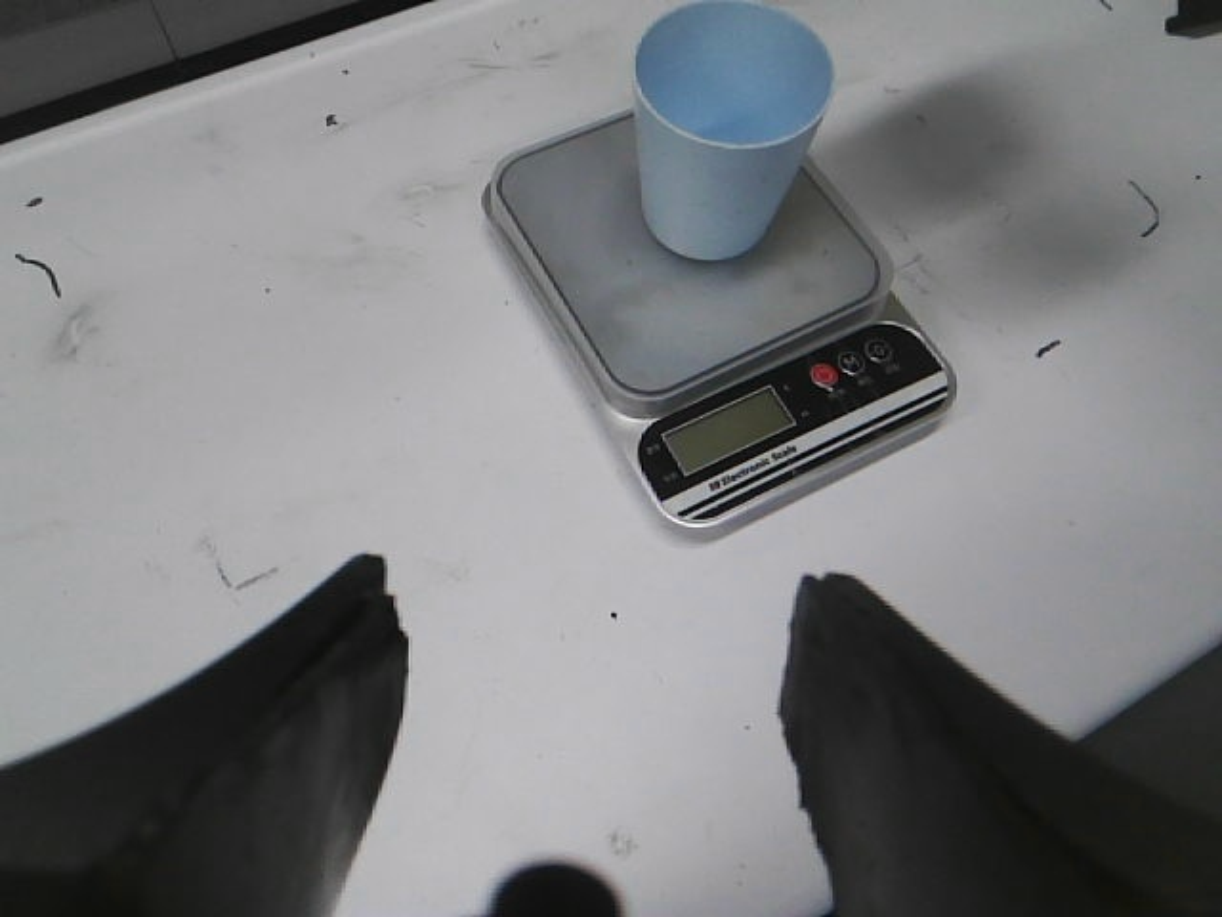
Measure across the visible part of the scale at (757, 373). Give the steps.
True size: about 14.5 cm
Edges: (583, 369), (855, 217)
Size in the image = sqrt((855 - 583)^2 + (369 - 217)^2) = 312 px
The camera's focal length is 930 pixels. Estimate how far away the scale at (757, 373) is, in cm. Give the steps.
Depth = focal length * true size / size in the image = 930 * 14.5 / 312 = 43.2 cm
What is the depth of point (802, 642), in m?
0.115
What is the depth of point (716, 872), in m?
0.332
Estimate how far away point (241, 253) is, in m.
0.450
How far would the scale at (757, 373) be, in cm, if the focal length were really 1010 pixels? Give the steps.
Depth = focal length * true size / size in the image = 1010 * 14.5 / 312 = 46.9 cm
